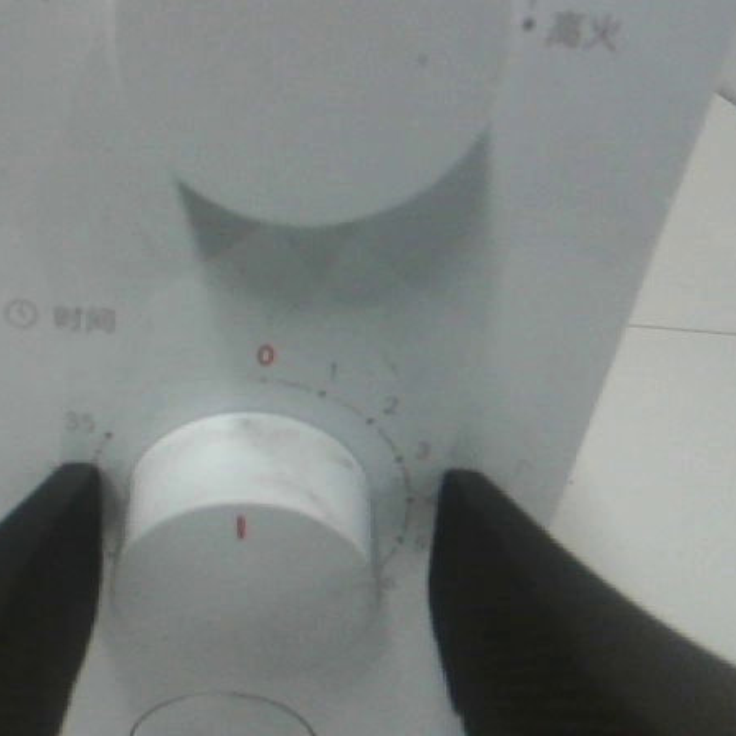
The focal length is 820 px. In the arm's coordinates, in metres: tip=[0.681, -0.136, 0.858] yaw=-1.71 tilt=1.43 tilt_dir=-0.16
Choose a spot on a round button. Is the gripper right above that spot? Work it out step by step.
Round button: at (308, 84)
Where the gripper would land: (275, 524)
Gap right in the picture ~ -0.005 m, after correcting for the viewing angle (in raw pixels, the point is right of the landing spot)
Gap up in the picture ~ -0.015 m, after correcting for the viewing angle (in raw pixels, the point is above the landing spot)
Picture right, in the arm's axes = (cos(yaw), sin(yaw)) = (cos(-1.71), sin(-1.71)) = (-0.139, -0.990)
Picture up, in the arm's axes = (-sin(yaw), cos(yaw)) = (0.990, -0.139)
Move = gap right * picture right + gap up * picture up = -0.005 * (-0.139, -0.990) + (-0.015) * (0.990, -0.139) = (-0.014, 0.007) m
New position = tip + move = (0.681, -0.136) + (-0.014, 0.007) = (0.667, -0.129) m
Distance to move = sqrt((-0.014)**2 + 0.007**2) = 0.016 m
Lined up (within 0.02 m)? 0.016 < 0.02, so yes
